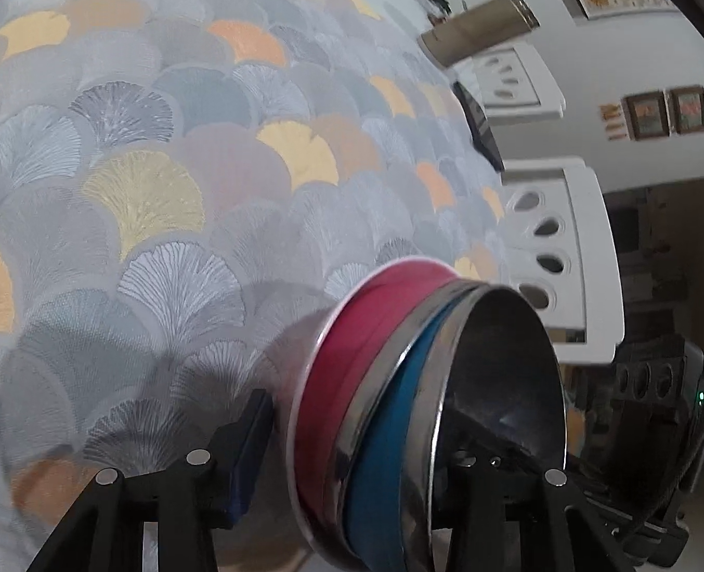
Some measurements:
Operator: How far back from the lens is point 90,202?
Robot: 9.2 centimeters.
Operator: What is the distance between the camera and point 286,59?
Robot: 17.5 centimeters.
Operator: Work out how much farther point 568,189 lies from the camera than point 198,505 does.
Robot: 38.8 centimeters.
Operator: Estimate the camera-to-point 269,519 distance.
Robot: 12.7 centimeters.
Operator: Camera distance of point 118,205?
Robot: 10.1 centimeters.
